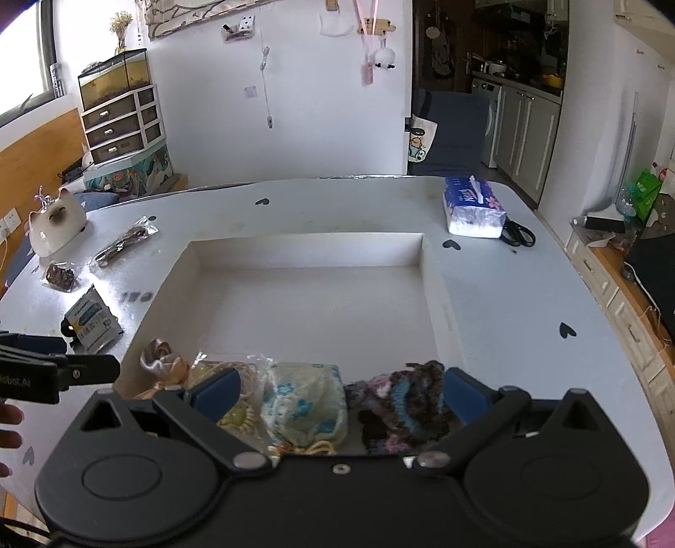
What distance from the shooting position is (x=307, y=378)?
0.248 meters

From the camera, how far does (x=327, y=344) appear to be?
328mm

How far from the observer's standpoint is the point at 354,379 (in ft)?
0.973

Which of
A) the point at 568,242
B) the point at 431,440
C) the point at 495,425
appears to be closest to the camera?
the point at 495,425

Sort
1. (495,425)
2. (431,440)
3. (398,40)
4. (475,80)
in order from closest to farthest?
(495,425) < (431,440) < (398,40) < (475,80)

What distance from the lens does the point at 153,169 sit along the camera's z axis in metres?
1.175

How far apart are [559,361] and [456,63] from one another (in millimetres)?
3538

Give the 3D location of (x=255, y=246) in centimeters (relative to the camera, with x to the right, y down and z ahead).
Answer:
(-11.7, -6.2, 40.2)

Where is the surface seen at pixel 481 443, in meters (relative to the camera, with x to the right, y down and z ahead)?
(0.032, 0.035, 0.062)

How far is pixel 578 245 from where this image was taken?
1.435 m

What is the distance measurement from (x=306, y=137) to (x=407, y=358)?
1275 millimetres

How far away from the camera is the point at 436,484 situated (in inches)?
1.93

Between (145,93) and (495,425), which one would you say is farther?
(145,93)

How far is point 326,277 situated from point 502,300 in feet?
0.754

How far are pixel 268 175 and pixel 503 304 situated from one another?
52.78 inches

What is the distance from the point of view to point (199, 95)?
1.113m

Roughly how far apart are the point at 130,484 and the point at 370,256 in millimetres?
384

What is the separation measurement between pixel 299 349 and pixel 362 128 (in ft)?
4.092

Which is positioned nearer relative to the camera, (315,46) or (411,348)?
(411,348)

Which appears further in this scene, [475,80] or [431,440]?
[475,80]

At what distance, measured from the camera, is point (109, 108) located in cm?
89.3

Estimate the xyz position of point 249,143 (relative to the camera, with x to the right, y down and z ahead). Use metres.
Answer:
(-0.445, -0.701, 1.308)

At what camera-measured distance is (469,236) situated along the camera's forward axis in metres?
0.465
